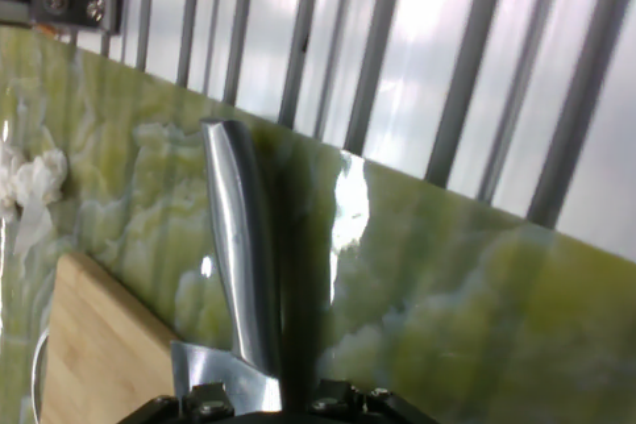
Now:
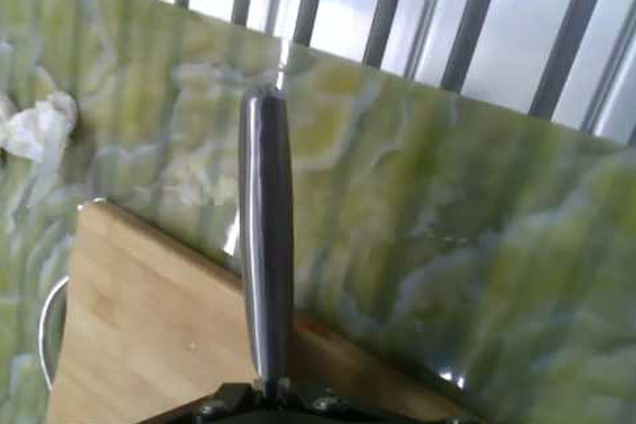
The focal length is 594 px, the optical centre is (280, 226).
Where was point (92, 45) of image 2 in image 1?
[79, 105]
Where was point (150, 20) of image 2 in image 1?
[118, 82]
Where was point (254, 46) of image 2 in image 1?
[193, 107]
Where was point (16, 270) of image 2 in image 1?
[25, 314]
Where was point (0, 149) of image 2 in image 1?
[13, 200]
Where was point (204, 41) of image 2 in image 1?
[156, 102]
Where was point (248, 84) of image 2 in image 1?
[188, 143]
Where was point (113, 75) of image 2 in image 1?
[93, 134]
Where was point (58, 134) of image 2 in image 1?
[42, 187]
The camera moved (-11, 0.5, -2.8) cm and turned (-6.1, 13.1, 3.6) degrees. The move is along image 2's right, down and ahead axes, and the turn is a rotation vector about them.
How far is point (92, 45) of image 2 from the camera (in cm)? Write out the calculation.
Match in image 1: (79, 105)
Lens distortion: small
With the camera's turn undone = (79, 105) rotated by (6.1, -13.1, -3.6) degrees = (-108, 38)
Shift in x = -108 − 92 = -200 px
Pixels from centre = -108 − 280 = -388 px
Depth = (focal length × move right − pixels from centre × move ahead) ÷ shift = (594 × (-11) − (-388) × (-2.8)) ÷ (-200) = (-6534 − 1086.4) ÷ (-200) = -7620.4 ÷ (-200) = 38.1 cm
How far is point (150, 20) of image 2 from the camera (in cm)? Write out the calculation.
Match in image 1: (118, 82)
Lens distortion: small
With the camera's turn undone = (118, 82) rotated by (6.1, -13.1, -3.6) degrees = (-62, 11)
Shift in x = -62 − 150 = -212 px
Pixels from centre = -62 − 280 = -342 px
Depth = (focal length × move right − pixels from centre × move ahead) ÷ shift = (594 × (-11) − (-342) × (-2.8)) ÷ (-212) = (-6534 − 957.6) ÷ (-212) = -7491.6 ÷ (-212) = 35.3 cm
